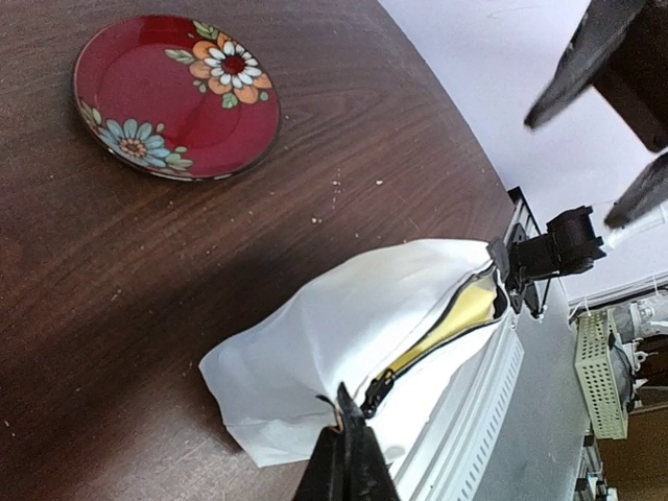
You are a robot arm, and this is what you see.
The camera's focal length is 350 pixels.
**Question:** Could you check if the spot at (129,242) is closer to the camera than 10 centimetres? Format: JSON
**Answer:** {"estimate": false}

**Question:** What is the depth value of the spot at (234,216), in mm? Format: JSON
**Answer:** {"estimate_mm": 225}

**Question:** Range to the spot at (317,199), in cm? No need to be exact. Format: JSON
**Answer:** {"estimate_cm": 28}

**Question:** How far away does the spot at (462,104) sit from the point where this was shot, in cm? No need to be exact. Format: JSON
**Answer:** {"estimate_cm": 62}

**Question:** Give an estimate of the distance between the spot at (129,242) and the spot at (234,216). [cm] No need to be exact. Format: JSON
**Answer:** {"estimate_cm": 7}

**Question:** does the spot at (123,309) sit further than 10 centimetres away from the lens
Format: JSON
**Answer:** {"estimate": true}

